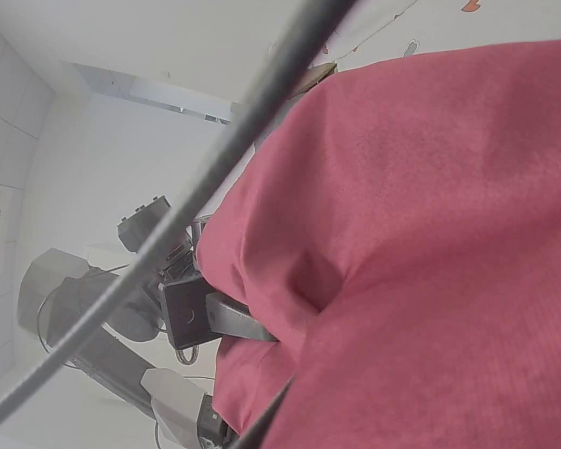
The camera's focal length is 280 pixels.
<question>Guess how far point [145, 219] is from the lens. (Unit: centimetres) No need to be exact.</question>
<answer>Close to 26 centimetres.</answer>
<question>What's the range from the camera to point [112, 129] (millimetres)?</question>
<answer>The depth is 3109 millimetres.</answer>
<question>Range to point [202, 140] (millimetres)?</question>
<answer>About 3544 millimetres.</answer>
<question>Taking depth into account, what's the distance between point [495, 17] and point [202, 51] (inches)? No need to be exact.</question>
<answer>roughly 72 inches</answer>
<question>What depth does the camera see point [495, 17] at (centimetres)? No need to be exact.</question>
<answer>I'd estimate 22 centimetres.</answer>
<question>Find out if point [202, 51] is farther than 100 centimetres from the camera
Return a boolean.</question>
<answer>True</answer>
